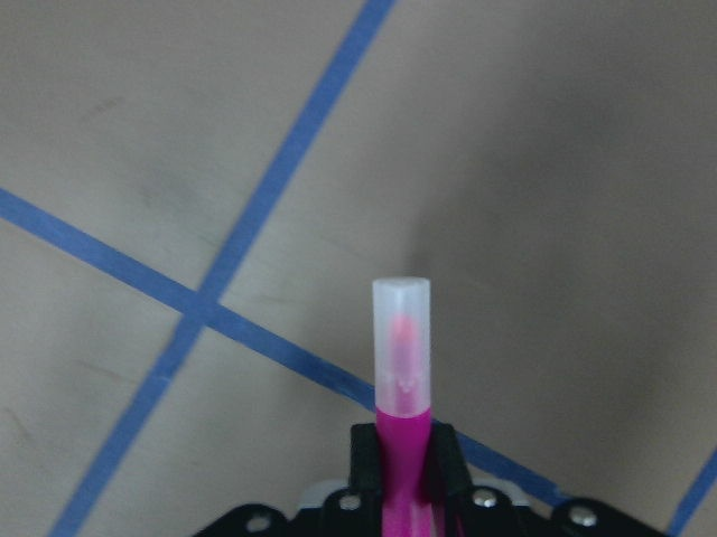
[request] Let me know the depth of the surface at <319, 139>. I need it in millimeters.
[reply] Close to 206mm.
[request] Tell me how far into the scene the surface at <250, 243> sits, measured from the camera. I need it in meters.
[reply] It's 0.209m away.
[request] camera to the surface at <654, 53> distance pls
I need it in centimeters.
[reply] That's 21.5cm.
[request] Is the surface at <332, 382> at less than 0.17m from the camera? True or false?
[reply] false
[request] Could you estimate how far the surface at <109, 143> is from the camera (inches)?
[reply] The surface at <109, 143> sits about 7.8in away.
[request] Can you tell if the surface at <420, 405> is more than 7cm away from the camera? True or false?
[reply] true
